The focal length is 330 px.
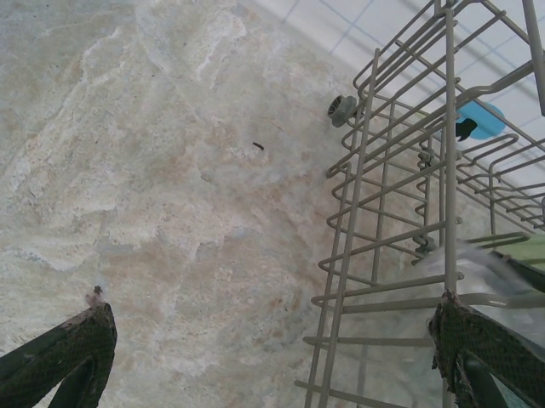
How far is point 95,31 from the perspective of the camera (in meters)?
0.292

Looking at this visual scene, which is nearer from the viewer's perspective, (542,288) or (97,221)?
(542,288)

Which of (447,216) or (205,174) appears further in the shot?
(205,174)

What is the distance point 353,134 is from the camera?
0.376 metres

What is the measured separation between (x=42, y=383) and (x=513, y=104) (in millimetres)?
563

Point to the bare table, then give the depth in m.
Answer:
[154,170], 0.272 m

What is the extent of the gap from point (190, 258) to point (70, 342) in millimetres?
188

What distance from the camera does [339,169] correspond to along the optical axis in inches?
14.13

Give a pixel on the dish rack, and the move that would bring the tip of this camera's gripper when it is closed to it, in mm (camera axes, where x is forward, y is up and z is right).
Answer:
(367,212), offset (264, 25, 102)

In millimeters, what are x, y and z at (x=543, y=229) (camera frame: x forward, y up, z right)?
(474, -34, 391)

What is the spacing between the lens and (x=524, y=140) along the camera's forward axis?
19.30 inches

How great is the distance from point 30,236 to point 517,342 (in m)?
0.259

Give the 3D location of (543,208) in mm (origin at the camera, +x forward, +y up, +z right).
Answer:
(473, -4, 390)

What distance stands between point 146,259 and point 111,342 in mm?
160

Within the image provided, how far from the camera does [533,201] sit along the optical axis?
0.511 metres

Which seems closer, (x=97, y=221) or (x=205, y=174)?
(x=97, y=221)

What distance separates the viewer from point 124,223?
248mm

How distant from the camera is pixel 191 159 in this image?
0.290 metres

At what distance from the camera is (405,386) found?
0.307 m
